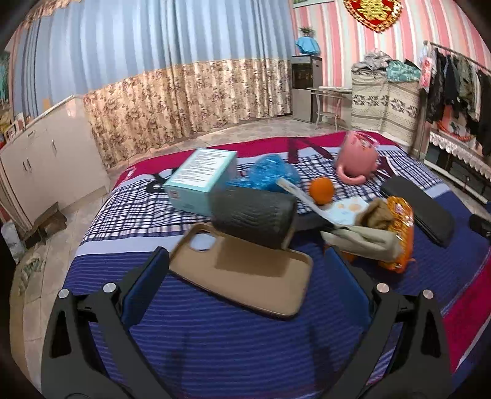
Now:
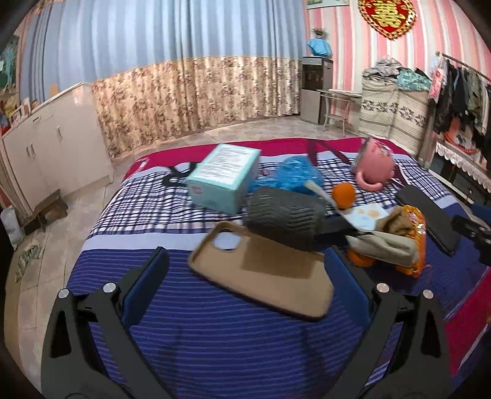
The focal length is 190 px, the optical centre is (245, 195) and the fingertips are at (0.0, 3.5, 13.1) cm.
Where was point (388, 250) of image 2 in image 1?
[364, 245]
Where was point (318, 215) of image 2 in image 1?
[283, 212]
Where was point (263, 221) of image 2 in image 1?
[229, 221]
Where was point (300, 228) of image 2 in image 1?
[263, 225]
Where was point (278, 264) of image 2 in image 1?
[251, 262]
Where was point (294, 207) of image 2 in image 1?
[258, 205]
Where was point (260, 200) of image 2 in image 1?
[225, 201]
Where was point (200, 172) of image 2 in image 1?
[177, 177]
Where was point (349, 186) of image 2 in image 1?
[327, 181]
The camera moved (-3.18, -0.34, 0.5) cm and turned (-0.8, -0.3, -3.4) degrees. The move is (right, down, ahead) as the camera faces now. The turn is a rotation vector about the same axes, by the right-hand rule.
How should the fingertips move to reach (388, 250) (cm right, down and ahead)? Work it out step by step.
Same point in image 1: (364, 245)
Lens distortion: too large to triangulate
Depth by eye ≈ 13.9 cm
Right of the camera ≈ 13.9 cm
Down from the camera ≈ 5.4 cm
Offset = (right, down, depth) - fingertips = (13.9, 5.4, 13.9) - (0.0, 3.5, 13.1) = (13.9, 1.9, 0.8) cm
Between the fingers? no
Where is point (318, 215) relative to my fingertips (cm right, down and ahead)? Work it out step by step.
Same point in image 1: (283, 212)
Lens distortion: too large to triangulate
Depth by eye ≈ 16.1 cm
Right of the camera ≈ 6.5 cm
Down from the camera ≈ 1.8 cm
Offset = (right, down, depth) - fingertips = (6.5, 1.8, 16.1) - (0.0, 3.5, 13.1) = (6.5, -1.7, 3.0) cm
Between the fingers? no
